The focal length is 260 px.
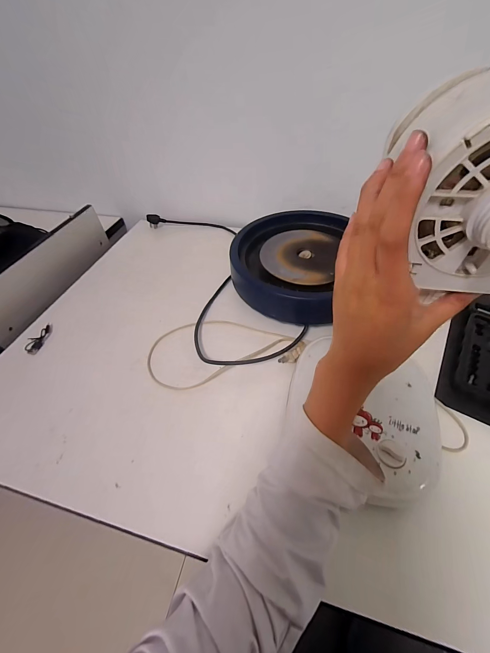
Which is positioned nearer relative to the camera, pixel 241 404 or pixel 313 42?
pixel 241 404

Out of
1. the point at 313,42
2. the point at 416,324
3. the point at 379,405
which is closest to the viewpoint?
the point at 416,324

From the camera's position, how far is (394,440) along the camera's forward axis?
31.6 cm

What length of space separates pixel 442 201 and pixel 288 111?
780mm

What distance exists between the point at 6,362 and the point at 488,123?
2.183 ft

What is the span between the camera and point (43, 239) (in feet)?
1.945

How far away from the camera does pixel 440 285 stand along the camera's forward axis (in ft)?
0.623

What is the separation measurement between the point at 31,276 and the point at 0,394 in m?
0.254

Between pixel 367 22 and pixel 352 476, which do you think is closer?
pixel 352 476

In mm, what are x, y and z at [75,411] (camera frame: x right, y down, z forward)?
(-268, 135, 418)

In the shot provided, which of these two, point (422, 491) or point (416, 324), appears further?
point (422, 491)

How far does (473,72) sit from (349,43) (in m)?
0.576

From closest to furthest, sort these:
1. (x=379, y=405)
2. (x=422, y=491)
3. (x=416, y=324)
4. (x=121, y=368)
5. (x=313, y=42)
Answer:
(x=416, y=324) → (x=422, y=491) → (x=379, y=405) → (x=121, y=368) → (x=313, y=42)

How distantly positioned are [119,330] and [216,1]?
0.886 metres

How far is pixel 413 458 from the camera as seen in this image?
0.302m

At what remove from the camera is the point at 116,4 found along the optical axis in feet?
2.726

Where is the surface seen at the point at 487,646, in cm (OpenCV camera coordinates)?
(22.0, 29.2, 24.0)

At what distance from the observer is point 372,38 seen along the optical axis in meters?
0.519

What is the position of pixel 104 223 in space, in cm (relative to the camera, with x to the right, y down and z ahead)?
(-39.5, -28.9, 74.1)

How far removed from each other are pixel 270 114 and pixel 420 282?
0.807 meters

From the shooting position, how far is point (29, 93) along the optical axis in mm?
840

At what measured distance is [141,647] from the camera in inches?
7.61

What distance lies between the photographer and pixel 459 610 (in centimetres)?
25.2
